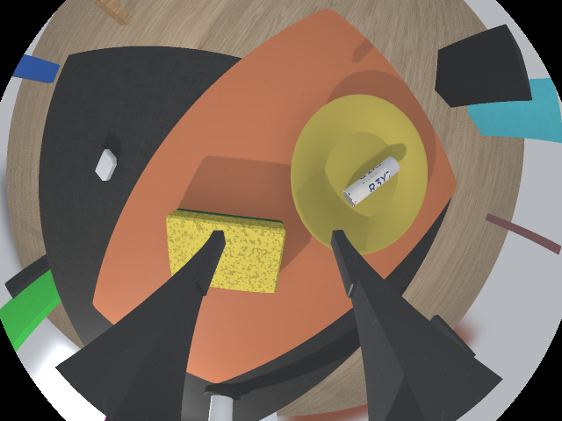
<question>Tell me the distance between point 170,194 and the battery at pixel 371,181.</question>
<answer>19.7cm.</answer>
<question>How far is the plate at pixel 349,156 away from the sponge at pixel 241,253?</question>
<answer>13.8cm.</answer>
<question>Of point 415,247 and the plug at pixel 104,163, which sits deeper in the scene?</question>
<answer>Point 415,247.</answer>
